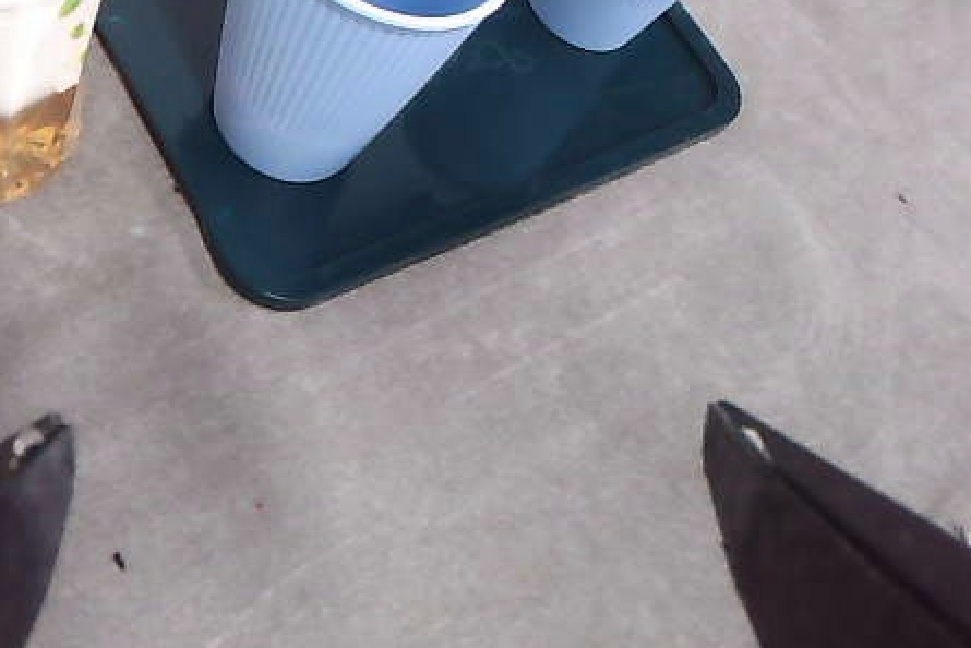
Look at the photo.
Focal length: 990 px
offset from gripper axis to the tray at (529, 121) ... 6 centimeters to the right, 5 centimeters down
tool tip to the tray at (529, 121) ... 31 centimeters
